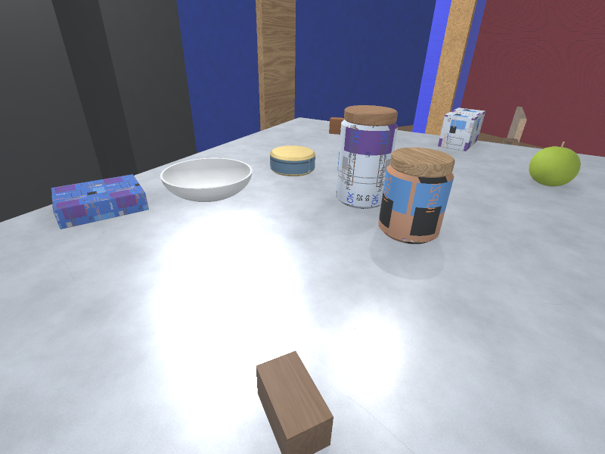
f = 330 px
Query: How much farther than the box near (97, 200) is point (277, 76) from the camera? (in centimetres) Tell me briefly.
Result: About 204.7 centimeters further away.
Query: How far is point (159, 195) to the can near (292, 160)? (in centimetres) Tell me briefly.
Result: My estimate is 22.6 centimeters.
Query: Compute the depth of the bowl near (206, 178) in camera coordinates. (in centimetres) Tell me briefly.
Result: Estimated at 55.7 centimeters.
